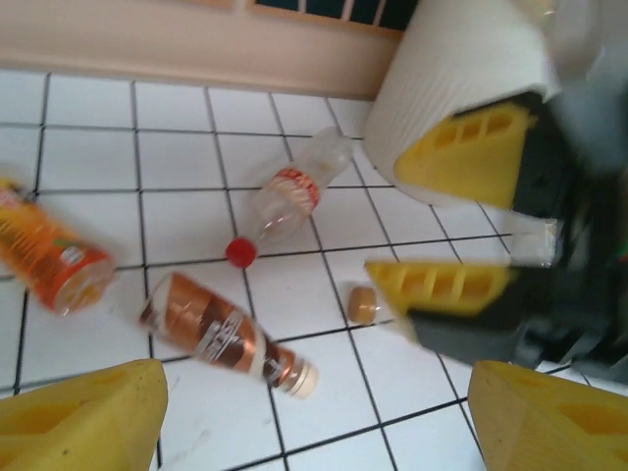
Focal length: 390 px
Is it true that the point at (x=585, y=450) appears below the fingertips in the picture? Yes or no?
Yes.
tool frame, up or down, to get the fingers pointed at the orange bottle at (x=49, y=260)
In the gripper frame, pointing straight at the orange bottle at (x=49, y=260) requires the gripper to move down.
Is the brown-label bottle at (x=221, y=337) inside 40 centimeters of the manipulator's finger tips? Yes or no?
yes
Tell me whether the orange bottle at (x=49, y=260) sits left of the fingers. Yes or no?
yes
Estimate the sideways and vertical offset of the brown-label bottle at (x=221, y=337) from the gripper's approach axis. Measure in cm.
The gripper should go 7.8 centimeters to the left and 14.4 centimeters down.
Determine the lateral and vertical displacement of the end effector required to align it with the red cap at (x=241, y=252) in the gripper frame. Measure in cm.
The in-plane displacement from the gripper axis to the red cap at (x=241, y=252) amounts to 7.4 centimeters to the left and 11.7 centimeters down.
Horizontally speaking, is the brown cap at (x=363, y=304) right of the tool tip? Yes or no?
yes
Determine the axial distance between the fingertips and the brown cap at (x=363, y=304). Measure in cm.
I'd say 25.9 centimeters.
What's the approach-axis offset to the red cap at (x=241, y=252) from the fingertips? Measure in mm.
The red cap at (x=241, y=252) is 278 millimeters ahead.
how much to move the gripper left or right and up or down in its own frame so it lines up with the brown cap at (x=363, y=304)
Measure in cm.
To center the brown cap at (x=363, y=304) on the tool axis, the gripper moves 5.0 centimeters to the right and 16.7 centimeters down.
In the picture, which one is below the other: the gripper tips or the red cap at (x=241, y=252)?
The gripper tips appear below the red cap at (x=241, y=252) in the picture.
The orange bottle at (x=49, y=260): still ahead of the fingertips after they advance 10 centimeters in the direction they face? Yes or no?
yes
